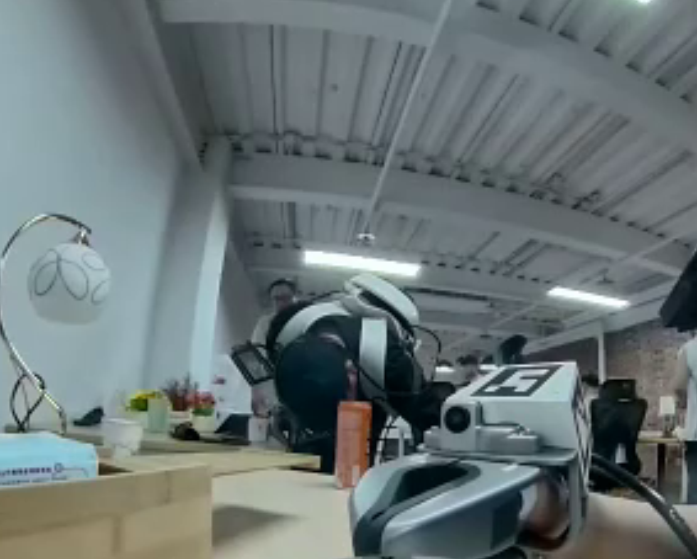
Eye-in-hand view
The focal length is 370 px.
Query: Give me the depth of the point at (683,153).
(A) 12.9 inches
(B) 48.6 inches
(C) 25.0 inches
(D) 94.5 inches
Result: (D)
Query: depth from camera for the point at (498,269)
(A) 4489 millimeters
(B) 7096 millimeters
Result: (A)
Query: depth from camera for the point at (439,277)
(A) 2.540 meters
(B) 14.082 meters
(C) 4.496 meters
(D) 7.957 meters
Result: (C)
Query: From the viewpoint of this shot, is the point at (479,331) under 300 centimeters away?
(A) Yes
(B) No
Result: (B)
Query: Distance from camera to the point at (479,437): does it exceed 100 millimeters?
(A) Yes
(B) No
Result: (A)
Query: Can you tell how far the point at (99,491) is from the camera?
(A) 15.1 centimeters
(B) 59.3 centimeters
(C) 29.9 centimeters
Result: (A)
